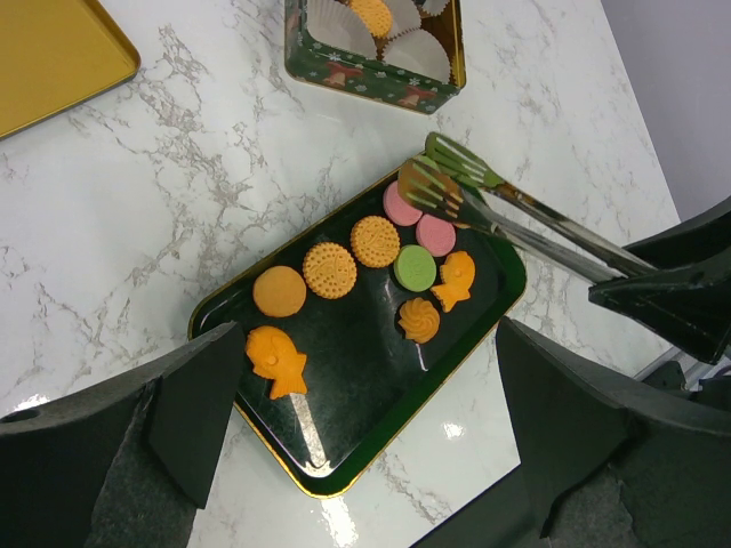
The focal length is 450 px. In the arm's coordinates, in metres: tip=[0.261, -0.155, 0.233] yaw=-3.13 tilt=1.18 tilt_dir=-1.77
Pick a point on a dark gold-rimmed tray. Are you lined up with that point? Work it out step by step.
Dark gold-rimmed tray: pixel (369, 379)
Spot straight below the gripper: (238, 363)
Gap right in the image ≈ 0.112 m
Gap up in the image ≈ -0.011 m
Image right, in the arm's axes = (cos(yaw), sin(yaw)) = (cos(-3.13), sin(-3.13)) = (-1.000, -0.012)
Image up, in the arm's axes = (-sin(yaw), cos(yaw)) = (0.012, -1.000)
Move = gap right · image right + gap up · image up = 0.112 · (-1.000, -0.012) + (-0.011) · (0.012, -1.000) = (-0.112, 0.010) m
Goal = tip + move = (0.261, -0.155) + (-0.112, 0.010) = (0.149, -0.145) m
Distance to move = √((-0.112)² + 0.010²) = 0.112 m
Lined up (within 0.02 m)? 0.112 ≥ 0.02, so no
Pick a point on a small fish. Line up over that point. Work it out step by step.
Small fish: pixel (272, 353)
Spot straight below the gripper: (238, 363)
Gap right in the image ≈ 0.021 m
Gap up in the image ≈ 0.008 m
Image right, in the arm's axes = (cos(yaw), sin(yaw)) = (cos(-3.13), sin(-3.13)) = (-1.000, -0.012)
Image up, in the arm's axes = (-sin(yaw), cos(yaw)) = (0.012, -1.000)
Move = gap right · image right + gap up · image up = 0.021 · (-1.000, -0.012) + 0.008 · (0.012, -1.000) = (-0.021, -0.008) m
Goal = tip + move = (0.261, -0.155) + (-0.021, -0.008) = (0.240, -0.163) m
Distance to move = √((-0.021)² + (-0.008)²) = 0.022 m
Lined up before the move (within 0.02 m)? 0.022 ≥ 0.02, so no
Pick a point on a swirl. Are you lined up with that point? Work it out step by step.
Swirl: pixel (419, 316)
Spot straight below the gripper: (238, 363)
Gap right in the image ≈ 0.157 m
Gap up in the image ≈ 0.045 m
Image right, in the arm's axes = (cos(yaw), sin(yaw)) = (cos(-3.13), sin(-3.13)) = (-1.000, -0.012)
Image up, in the arm's axes = (-sin(yaw), cos(yaw)) = (0.012, -1.000)
Move = gap right · image right + gap up · image up = 0.157 · (-1.000, -0.012) + 0.045 · (0.012, -1.000) = (-0.156, -0.047) m
Goal = tip + move = (0.261, -0.155) + (-0.156, -0.047) = (0.105, -0.202) m
Distance to move = √((-0.156)² + (-0.047)²) = 0.163 m
Lined up (within 0.02 m)? 0.163 ≥ 0.02, so no
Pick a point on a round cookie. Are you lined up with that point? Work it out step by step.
Round cookie: pixel (280, 290)
Spot straight below the gripper: (238, 363)
Gap right in the image ≈ 0.027 m
Gap up in the image ≈ 0.058 m
Image right, in the arm's axes = (cos(yaw), sin(yaw)) = (cos(-3.13), sin(-3.13)) = (-1.000, -0.012)
Image up, in the arm's axes = (-sin(yaw), cos(yaw)) = (0.012, -1.000)
Move = gap right · image right + gap up · image up = 0.027 · (-1.000, -0.012) + 0.058 · (0.012, -1.000) = (-0.026, -0.058) m
Goal = tip + move = (0.261, -0.155) + (-0.026, -0.058) = (0.235, -0.213) m
Distance to move = √((-0.026)² + (-0.058)²) = 0.064 m
Lined up (within 0.02 m)? 0.064 ≥ 0.02, so no
